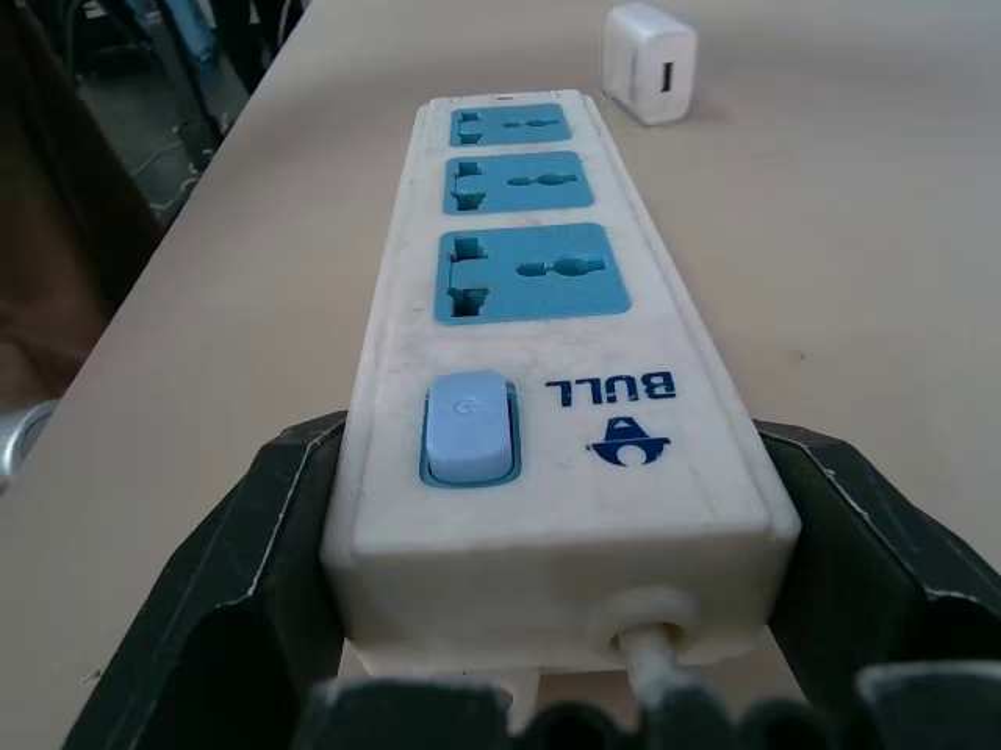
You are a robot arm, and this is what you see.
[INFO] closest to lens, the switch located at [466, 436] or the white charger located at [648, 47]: the switch
